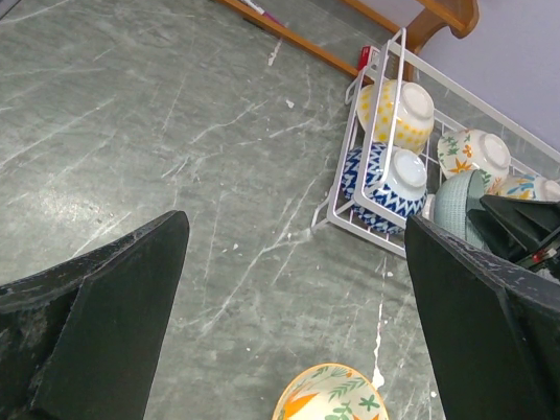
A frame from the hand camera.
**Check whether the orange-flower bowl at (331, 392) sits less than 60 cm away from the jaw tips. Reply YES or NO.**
YES

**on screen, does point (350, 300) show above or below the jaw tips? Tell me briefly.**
In the photo, point (350, 300) is below the jaw tips.

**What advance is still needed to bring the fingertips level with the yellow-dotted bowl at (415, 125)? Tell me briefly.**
About 30.6 cm.

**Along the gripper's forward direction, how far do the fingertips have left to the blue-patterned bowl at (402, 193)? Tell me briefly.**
About 19.3 cm, forward only.

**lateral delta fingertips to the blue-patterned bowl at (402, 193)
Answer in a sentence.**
I'd say 11.1 cm right.

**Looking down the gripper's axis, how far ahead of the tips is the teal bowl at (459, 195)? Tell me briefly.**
23.2 cm.

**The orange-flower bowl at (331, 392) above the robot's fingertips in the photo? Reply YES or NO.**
NO.

